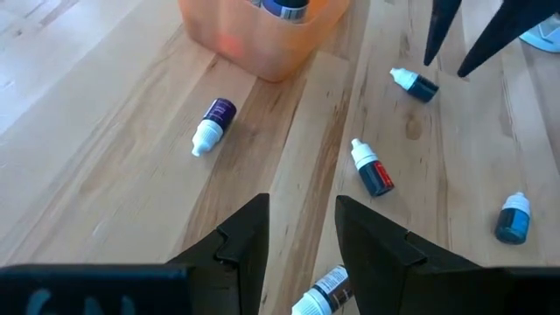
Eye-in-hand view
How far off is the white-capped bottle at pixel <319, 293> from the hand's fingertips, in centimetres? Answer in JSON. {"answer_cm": 8}
